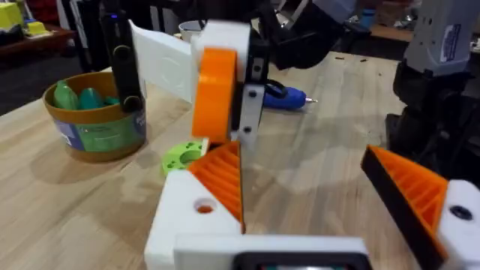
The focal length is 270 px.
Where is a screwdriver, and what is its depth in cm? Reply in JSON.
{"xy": [295, 100], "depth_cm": 55.0}
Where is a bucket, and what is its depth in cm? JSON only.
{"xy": [102, 131], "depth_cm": 38.7}
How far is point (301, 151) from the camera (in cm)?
46.5
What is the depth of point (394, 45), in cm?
166.2
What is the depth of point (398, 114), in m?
0.578
